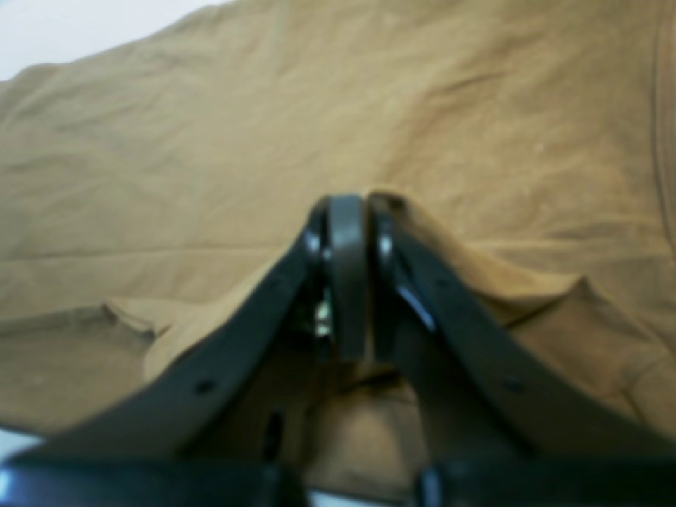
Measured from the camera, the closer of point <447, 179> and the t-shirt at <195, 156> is point <447, 179>.
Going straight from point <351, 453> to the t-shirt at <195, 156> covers twenty centimetres.
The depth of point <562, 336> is thirteen centimetres.
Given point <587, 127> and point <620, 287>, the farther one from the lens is point <587, 127>.
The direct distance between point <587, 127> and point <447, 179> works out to six centimetres.
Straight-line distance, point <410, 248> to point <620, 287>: ten centimetres.
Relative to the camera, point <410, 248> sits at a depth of nine centimetres.
